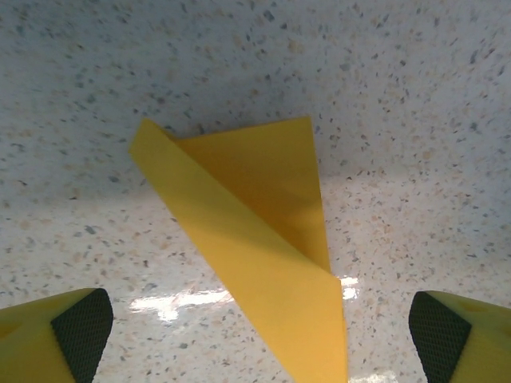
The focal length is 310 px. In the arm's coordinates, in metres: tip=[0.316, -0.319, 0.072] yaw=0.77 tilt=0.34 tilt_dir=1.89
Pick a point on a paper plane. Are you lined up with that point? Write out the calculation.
Paper plane: at (263, 239)
Going straight down, the gripper lands at: (242, 241)
Offset right in the image ~ 0.007 m
Offset up in the image ~ 0.010 m
Image right, in the arm's axes = (cos(yaw), sin(yaw)) = (cos(0.77), sin(0.77)) = (0.718, 0.696)
Image up, in the arm's axes = (-sin(yaw), cos(yaw)) = (-0.696, 0.718)
Move = offset right * image right + offset up * image up = 0.007 * (0.718, 0.696) + 0.010 * (-0.696, 0.718) = (-0.002, 0.012) m
Target = tip + move = (0.316, -0.319) + (-0.002, 0.012) = (0.314, -0.307) m
Distance to move = sqrt((-0.002)**2 + 0.012**2) = 0.012 m
Lined up (within 0.02 m)? 0.012 < 0.02, so yes
